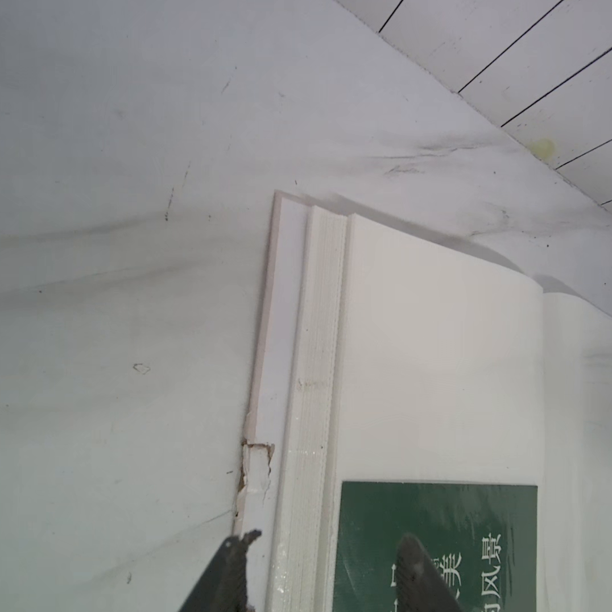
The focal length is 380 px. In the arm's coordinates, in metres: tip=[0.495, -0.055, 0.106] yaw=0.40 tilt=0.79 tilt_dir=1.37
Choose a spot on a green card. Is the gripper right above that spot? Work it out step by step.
Green card: at (475, 522)
Spot straight below the gripper: (214, 485)
Offset right in the picture ≈ 0.139 m
Offset up in the picture ≈ -0.028 m
Picture right, in the arm's axes = (cos(yaw), sin(yaw)) = (cos(0.40), sin(0.40)) = (0.921, 0.389)
Picture up, in the arm's axes = (-sin(yaw), cos(yaw)) = (-0.389, 0.921)
Move = offset right × picture right + offset up × picture up = 0.139 × (0.921, 0.389) + (-0.028) × (-0.389, 0.921) = (0.139, 0.028) m
Goal = tip + move = (0.495, -0.055) + (0.139, 0.028) = (0.634, -0.027) m
Distance to move = √(0.139² + 0.028²) = 0.142 m
Lined up (within 0.02 m)? 0.142 ≥ 0.02, so no
